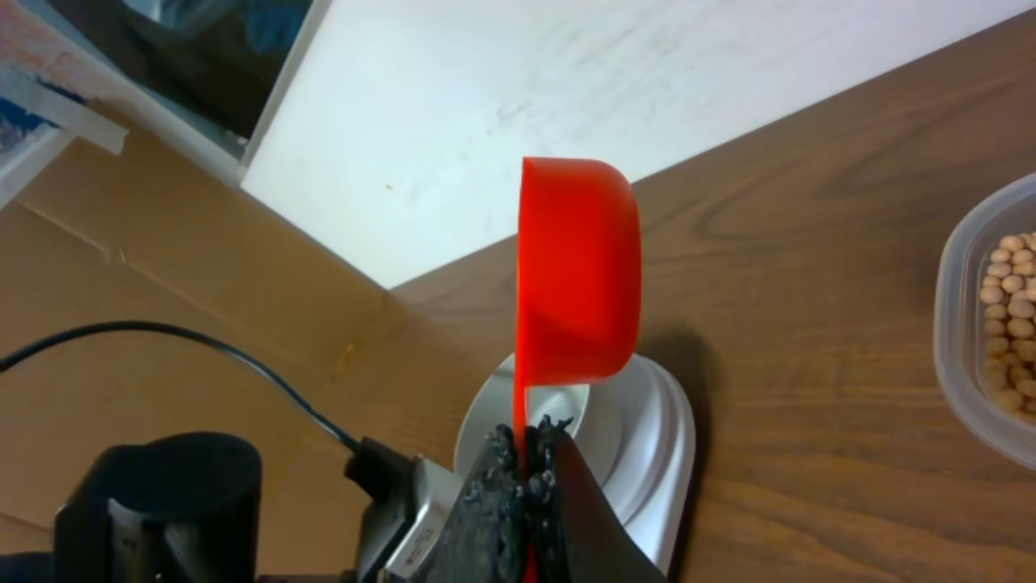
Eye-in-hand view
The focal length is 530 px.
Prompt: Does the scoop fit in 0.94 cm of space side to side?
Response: no

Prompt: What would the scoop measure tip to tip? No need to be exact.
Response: about 4 cm

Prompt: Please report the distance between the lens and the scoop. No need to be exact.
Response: about 10 cm

